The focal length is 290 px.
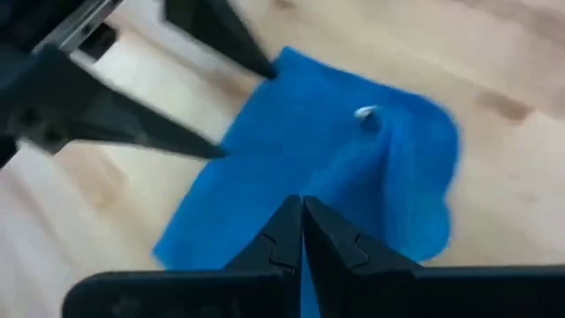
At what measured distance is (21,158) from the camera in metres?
0.29

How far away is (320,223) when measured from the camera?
82mm

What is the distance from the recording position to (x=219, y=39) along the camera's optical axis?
5.92 inches

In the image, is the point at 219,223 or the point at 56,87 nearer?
the point at 56,87

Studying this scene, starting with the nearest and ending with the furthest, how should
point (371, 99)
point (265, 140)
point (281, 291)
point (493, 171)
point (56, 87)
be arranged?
point (281, 291)
point (56, 87)
point (493, 171)
point (371, 99)
point (265, 140)

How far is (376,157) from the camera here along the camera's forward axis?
15.3 cm

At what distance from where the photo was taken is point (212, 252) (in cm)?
18.6

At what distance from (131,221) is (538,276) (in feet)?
0.79

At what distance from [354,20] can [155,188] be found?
0.18 meters

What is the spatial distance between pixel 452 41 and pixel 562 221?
9.9 centimetres

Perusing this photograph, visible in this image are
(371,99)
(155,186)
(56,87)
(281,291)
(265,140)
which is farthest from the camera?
(155,186)

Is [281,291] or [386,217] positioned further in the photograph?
[386,217]

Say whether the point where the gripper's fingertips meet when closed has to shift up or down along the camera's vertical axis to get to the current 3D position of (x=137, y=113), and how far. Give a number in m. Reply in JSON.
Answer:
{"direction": "up", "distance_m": 0.036}

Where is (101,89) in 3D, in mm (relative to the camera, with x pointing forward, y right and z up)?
(105, -66, 25)

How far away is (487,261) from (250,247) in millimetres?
127

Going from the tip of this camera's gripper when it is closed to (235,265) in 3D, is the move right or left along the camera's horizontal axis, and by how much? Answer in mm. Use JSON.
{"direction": "left", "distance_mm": 20}

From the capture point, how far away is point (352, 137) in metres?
0.16

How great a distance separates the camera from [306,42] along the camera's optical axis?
7.28 inches

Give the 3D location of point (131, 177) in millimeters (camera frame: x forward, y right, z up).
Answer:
(229, -119, -14)

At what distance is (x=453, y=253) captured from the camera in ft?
0.46

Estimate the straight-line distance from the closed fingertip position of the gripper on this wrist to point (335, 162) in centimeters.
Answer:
5.9

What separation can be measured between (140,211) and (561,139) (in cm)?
25.7

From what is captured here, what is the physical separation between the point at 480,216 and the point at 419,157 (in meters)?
0.04

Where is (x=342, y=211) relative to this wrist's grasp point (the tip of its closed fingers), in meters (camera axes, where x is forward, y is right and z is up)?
(0.047, 0.023, -0.010)

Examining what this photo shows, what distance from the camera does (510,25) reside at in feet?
0.47

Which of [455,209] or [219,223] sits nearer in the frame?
[455,209]

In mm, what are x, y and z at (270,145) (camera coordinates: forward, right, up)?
(180, -7, 9)
